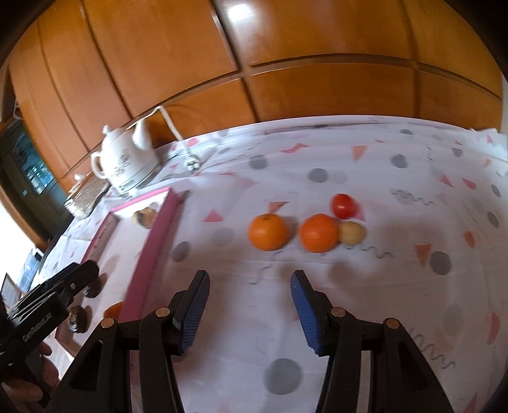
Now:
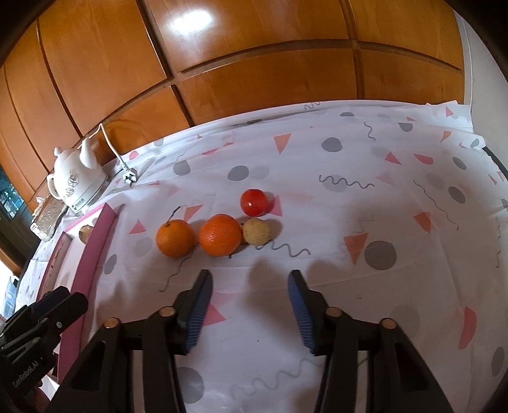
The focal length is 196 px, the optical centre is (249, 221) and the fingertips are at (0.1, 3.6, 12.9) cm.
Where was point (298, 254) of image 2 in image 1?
[382, 256]
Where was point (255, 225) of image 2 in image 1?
[353, 227]
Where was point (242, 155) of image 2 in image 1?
[319, 158]
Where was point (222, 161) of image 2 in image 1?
[300, 161]
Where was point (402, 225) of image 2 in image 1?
[454, 240]
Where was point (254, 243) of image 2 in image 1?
[349, 243]
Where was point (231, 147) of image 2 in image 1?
[309, 149]
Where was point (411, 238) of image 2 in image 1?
[460, 252]
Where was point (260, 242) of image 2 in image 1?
[354, 243]
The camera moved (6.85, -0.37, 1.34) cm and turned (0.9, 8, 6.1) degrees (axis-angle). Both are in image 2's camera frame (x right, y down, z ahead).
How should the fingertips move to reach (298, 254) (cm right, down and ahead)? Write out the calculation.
In image 1: (382, 256)
Lens distortion: too large to triangulate
Depth ≈ 16.1 cm
Right of the camera = (x − centre x) × depth / focal length = (298 − 249) × 16.1 / 196 = 4.0 cm
Down from the camera = (y − centre y) × depth / focal length = (254 − 221) × 16.1 / 196 = 2.7 cm
From the fingertips = (right, down, depth) − fingertips = (4.0, 2.7, 16.1) − (0.1, 3.6, 12.9) = (3.9, -0.9, 3.2) cm
Between the fingers? no
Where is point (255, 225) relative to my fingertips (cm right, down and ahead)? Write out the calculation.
In image 1: (353, 227)
Lens distortion: too large to triangulate
Depth ≈ 16.7 cm
Right of the camera = (x − centre x) × depth / focal length = (255 − 249) × 16.7 / 196 = 0.5 cm
Down from the camera = (y − centre y) × depth / focal length = (225 − 221) × 16.7 / 196 = 0.3 cm
From the fingertips = (right, down, depth) − fingertips = (0.5, 0.3, 16.7) − (0.1, 3.6, 12.9) = (0.4, -3.3, 3.8) cm
Between the fingers? no
